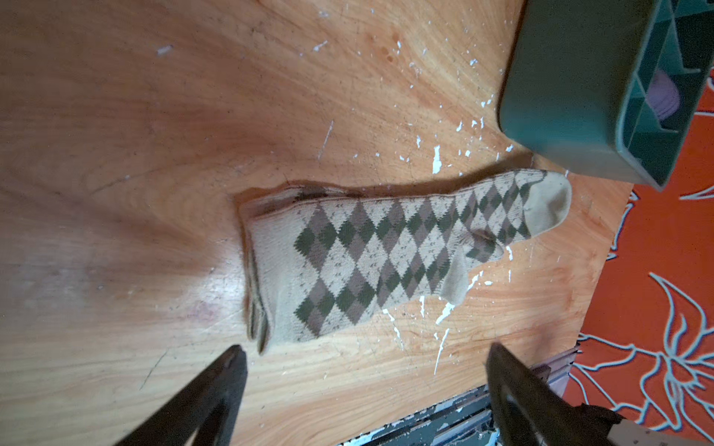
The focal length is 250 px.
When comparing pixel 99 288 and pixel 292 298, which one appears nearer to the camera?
pixel 99 288

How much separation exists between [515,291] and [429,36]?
0.304 metres

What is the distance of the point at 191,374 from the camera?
130mm

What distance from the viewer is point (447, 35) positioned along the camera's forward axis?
170 mm

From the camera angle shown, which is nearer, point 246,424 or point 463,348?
point 246,424

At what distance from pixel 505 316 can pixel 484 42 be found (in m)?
0.300

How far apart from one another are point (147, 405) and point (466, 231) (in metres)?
0.229

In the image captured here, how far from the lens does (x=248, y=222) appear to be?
0.117 meters

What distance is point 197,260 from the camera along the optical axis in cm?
11.9

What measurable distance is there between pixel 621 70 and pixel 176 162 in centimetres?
24.4

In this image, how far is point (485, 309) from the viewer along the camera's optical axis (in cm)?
29.3

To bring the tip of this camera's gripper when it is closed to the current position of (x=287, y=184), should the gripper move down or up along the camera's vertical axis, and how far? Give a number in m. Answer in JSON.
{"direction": "up", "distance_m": 0.066}

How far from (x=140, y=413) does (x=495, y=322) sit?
34.0 centimetres

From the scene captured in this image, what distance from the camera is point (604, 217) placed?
0.476m

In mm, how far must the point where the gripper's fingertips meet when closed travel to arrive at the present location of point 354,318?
75

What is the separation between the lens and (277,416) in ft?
0.545

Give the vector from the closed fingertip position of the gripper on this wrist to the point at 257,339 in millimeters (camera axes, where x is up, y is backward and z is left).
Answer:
(-12, -42, 56)

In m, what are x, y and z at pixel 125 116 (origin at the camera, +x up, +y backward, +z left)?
(0.035, -0.095, 0.090)

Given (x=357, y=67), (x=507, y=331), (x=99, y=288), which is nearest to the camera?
(x=99, y=288)

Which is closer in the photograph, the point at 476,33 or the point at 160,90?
the point at 160,90

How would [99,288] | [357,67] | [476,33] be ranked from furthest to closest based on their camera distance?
1. [476,33]
2. [357,67]
3. [99,288]

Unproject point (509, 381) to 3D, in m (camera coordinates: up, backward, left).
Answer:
(-0.045, -0.072, -0.043)

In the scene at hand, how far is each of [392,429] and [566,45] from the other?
339 millimetres

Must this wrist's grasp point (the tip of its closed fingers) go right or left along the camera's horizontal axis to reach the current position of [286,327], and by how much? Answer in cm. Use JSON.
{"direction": "left", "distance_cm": 4.3}

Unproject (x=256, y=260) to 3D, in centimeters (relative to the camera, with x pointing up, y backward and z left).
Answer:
(-2.0, -12.1, 5.1)

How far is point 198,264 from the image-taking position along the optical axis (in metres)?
0.120

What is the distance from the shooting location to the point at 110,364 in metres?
0.110
